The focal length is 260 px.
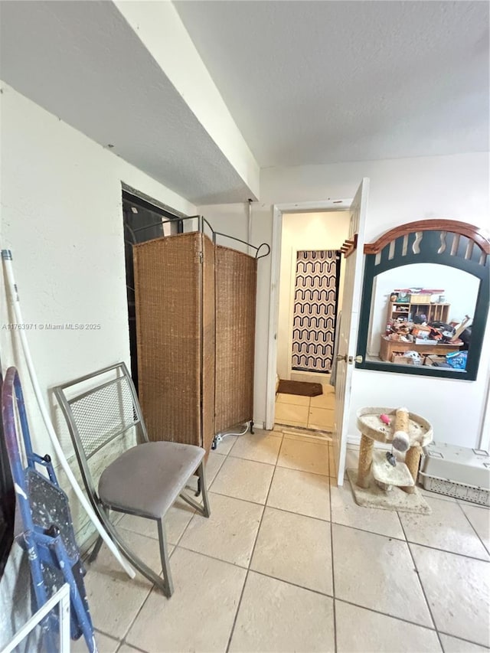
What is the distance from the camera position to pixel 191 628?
1053 millimetres

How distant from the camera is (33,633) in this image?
2.96 ft

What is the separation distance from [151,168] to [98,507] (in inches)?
74.4

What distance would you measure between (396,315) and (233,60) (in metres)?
1.96

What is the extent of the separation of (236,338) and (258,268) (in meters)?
0.68

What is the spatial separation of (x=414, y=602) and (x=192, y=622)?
0.97 meters

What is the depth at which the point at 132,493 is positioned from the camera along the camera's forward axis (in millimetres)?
1167

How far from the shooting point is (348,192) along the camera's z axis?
83.5 inches

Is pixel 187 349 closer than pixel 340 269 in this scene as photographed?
Yes

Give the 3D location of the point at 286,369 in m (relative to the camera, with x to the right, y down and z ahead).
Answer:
(0.61, 0.63, 3.83)

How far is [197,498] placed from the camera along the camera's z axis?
5.61 ft

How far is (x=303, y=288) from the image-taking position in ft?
12.1

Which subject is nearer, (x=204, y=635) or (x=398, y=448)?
(x=204, y=635)

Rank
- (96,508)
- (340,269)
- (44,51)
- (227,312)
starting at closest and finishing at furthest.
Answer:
1. (44,51)
2. (96,508)
3. (227,312)
4. (340,269)

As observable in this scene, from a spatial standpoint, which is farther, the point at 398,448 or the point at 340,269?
the point at 340,269

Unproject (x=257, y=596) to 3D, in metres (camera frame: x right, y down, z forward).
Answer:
(0.06, 1.21, 1.17)

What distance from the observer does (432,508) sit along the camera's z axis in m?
1.66

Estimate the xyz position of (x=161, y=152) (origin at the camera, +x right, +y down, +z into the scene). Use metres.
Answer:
(-0.46, -0.95, 1.43)

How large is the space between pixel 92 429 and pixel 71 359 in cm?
40

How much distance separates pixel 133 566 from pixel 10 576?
579mm

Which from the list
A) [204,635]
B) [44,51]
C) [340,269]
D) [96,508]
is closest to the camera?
[44,51]

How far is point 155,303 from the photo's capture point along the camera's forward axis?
167 centimetres

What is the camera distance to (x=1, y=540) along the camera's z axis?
942 mm
